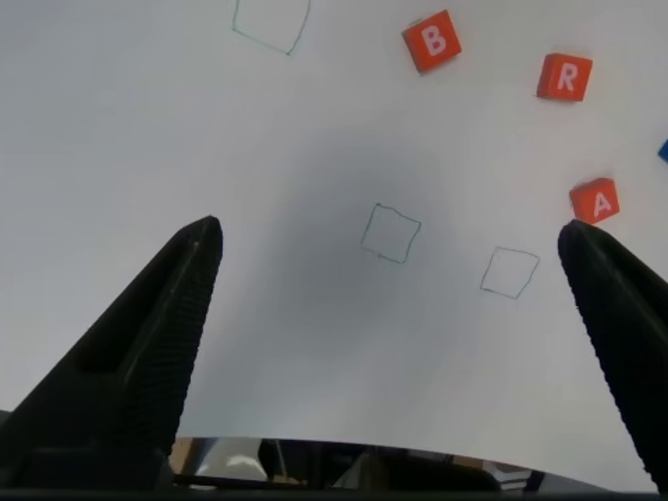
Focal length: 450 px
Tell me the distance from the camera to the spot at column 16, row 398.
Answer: The spot at column 16, row 398 sits about 35.7 centimetres away.
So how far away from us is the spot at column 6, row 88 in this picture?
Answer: The camera is 29.5 centimetres from the spot at column 6, row 88.
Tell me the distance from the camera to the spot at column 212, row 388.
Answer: The camera is 37.5 centimetres from the spot at column 212, row 388.
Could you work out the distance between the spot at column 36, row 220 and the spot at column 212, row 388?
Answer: Around 18.1 centimetres.
